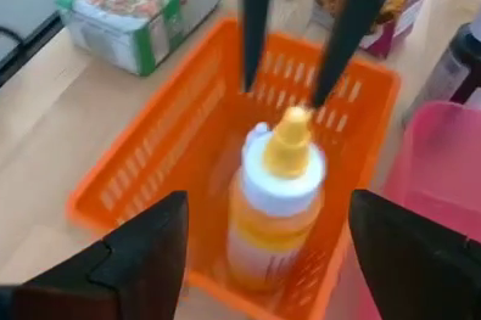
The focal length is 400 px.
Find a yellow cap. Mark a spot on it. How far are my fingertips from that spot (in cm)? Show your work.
Where the fingertips would meet: at (268, 205), depth: about 10.9 cm
Yellow cap: at (285, 155), depth: about 12.1 cm
Ahead = object depth - fingertip depth = 12.1 - 10.9 = 1.2 cm
Right of the fingertips: about 0.6 cm
Down from the fingertips: about -1.3 cm
Total distance = sqrt(ahead^2 + right^2 + down^2) = sqrt(1.2^2 + 0.6^2 + (-1.3)^2) = 1.9 cm
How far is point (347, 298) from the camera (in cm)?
20.2
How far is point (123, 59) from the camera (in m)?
0.281
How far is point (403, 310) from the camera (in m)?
0.079
